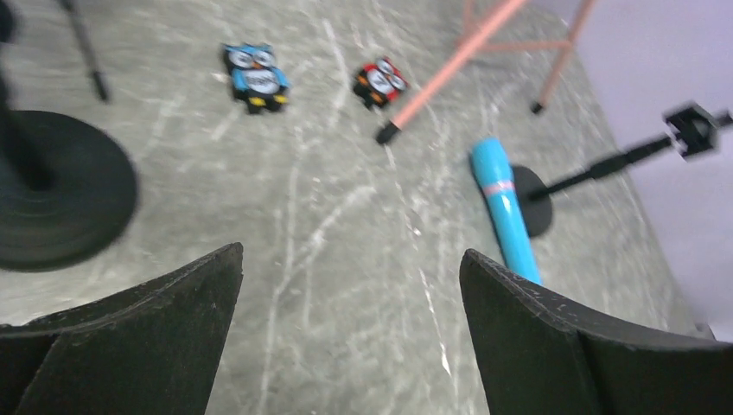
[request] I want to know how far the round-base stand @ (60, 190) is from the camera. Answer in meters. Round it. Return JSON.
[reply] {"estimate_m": 0.25}
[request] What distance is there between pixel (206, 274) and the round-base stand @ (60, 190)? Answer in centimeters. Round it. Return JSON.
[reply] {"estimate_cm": 21}
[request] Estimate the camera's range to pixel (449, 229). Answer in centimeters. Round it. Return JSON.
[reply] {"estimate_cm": 45}
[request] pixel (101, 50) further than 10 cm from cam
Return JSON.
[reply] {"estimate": true}
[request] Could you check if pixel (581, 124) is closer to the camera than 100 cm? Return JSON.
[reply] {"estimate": true}
